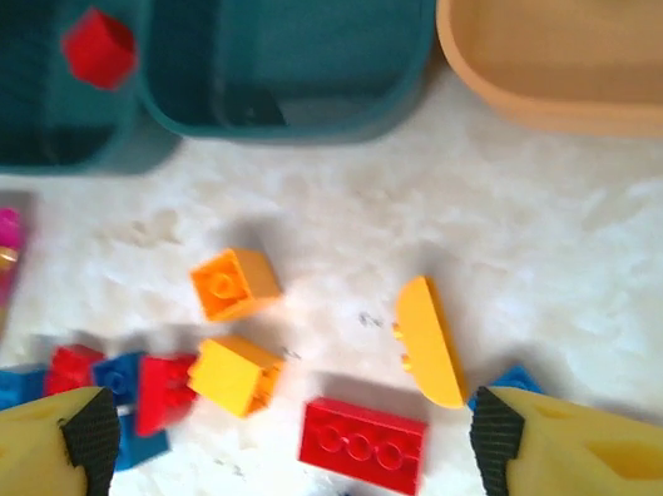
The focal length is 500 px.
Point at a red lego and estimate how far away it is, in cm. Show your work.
Pixel: (366, 445)
Edge pixels: (304, 430), (421, 460)
Span in pixels = sqrt((421 - 304)^2 + (460 - 430)^2) = 121 px
Physical span ≈ 6.3 cm
Depth = focal length * physical span / span in pixels = 500 * 6.3 / 121 = 26.0 cm
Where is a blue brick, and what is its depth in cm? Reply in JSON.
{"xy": [135, 451], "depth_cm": 29.7}
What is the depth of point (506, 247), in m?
0.255
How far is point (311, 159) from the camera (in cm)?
30.5
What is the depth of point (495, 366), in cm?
25.1
